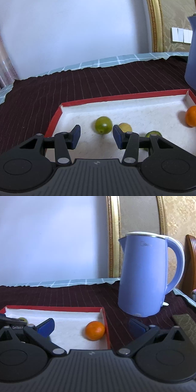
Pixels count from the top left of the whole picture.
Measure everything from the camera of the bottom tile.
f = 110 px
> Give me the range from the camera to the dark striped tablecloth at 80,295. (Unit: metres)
The dark striped tablecloth at 80,295 lies at roughly 0.422 metres from the camera.
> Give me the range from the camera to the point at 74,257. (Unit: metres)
The point at 74,257 lies at roughly 0.779 metres from the camera.
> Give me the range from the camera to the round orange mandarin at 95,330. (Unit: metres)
The round orange mandarin at 95,330 lies at roughly 0.212 metres from the camera.
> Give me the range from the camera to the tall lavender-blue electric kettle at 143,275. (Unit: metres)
The tall lavender-blue electric kettle at 143,275 lies at roughly 0.268 metres from the camera.
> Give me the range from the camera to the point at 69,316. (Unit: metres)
The point at 69,316 lies at roughly 0.289 metres from the camera.
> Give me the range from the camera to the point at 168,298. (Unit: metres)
The point at 168,298 lies at roughly 0.374 metres from the camera.
